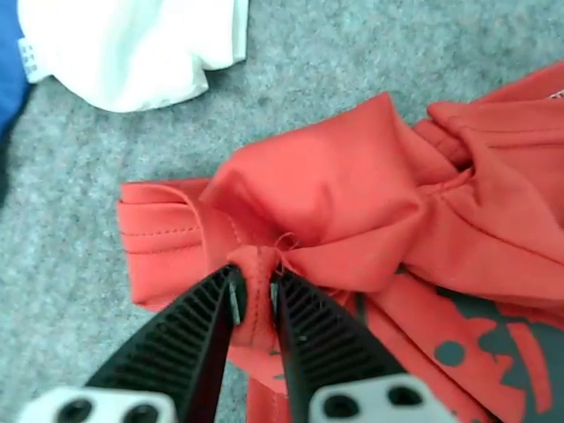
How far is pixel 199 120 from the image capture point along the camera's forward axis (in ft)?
0.471

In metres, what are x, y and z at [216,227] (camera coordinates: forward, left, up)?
(0.129, 0.018, -0.007)

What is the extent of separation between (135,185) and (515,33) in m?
0.147

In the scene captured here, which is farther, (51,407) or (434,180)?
(434,180)

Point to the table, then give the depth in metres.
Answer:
(396, 44), 0.146 metres

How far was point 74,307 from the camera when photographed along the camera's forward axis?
0.149 metres

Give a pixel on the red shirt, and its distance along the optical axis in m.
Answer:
(352,185), 0.123 m

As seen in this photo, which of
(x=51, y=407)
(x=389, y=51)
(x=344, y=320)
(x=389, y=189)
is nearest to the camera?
(x=51, y=407)

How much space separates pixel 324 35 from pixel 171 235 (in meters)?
0.089

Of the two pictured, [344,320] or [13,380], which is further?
[13,380]

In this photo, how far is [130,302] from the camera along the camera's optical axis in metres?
0.149

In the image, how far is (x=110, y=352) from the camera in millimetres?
151

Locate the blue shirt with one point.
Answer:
[8, 54]

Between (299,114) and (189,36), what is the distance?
0.045m

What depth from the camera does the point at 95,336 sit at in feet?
0.492

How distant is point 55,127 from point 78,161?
0.014 metres

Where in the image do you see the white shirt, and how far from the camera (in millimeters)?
(132,54), 132 millimeters

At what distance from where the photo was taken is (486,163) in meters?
0.136

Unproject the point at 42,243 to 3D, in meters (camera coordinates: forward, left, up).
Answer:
(0.146, 0.083, -0.013)

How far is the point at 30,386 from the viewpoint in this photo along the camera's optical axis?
0.496 feet

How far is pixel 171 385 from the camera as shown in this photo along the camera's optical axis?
80mm
